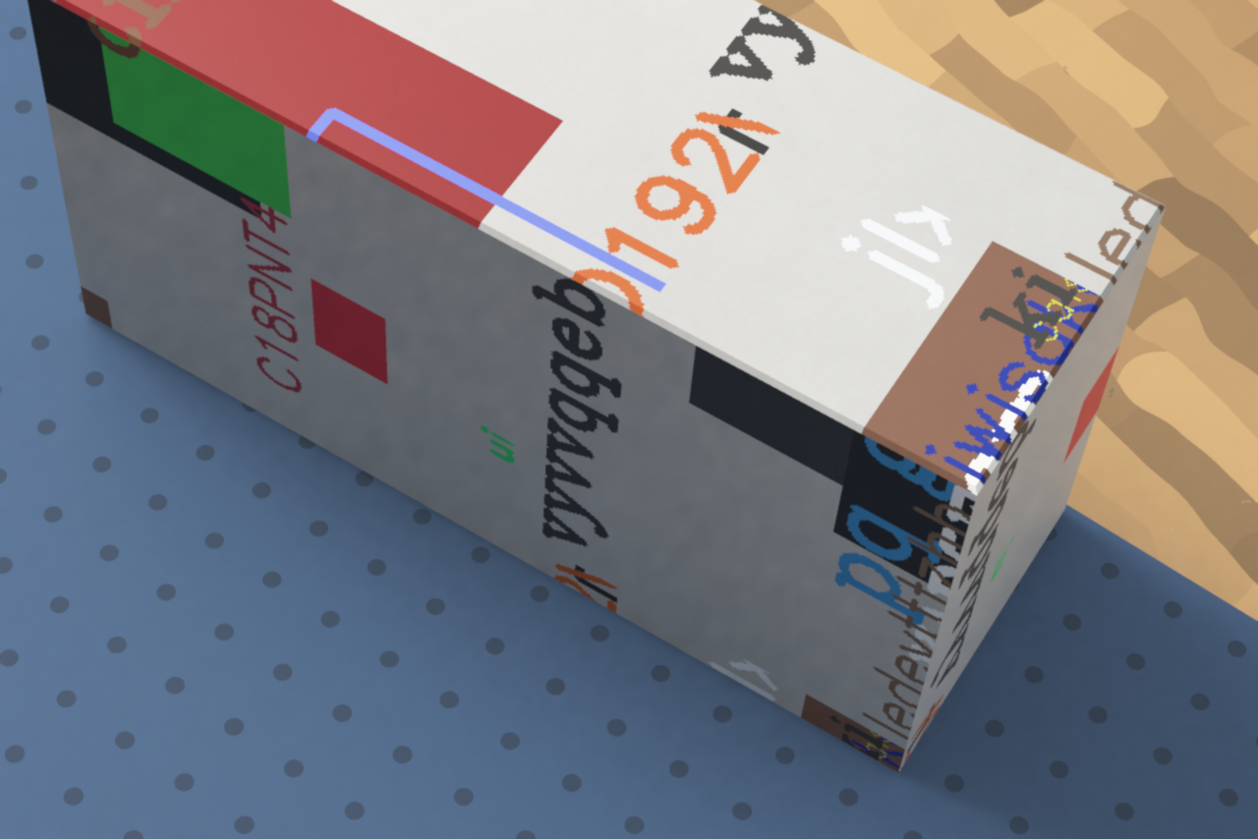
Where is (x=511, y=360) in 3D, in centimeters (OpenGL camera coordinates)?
(-1.9, 0.9, -47.5)

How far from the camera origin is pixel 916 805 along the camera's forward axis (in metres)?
0.505

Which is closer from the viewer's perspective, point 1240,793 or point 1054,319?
point 1054,319

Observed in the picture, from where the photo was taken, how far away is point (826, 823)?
19.76 inches

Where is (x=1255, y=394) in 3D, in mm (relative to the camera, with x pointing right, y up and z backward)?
(115, 5, -553)

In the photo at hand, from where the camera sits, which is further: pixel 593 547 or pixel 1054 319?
pixel 593 547

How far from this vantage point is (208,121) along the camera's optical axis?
1.547ft

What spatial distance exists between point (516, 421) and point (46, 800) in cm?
10.1

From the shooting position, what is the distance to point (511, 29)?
1.544 feet

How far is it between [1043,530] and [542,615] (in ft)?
0.290

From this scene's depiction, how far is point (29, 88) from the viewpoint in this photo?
0.577 meters

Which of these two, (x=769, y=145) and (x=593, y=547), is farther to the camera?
(x=593, y=547)

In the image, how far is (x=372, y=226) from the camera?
46.8 centimetres

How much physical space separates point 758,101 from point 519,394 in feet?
0.200

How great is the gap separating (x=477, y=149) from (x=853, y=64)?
6.1cm

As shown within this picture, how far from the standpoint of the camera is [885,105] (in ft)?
1.530

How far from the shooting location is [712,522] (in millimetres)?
478
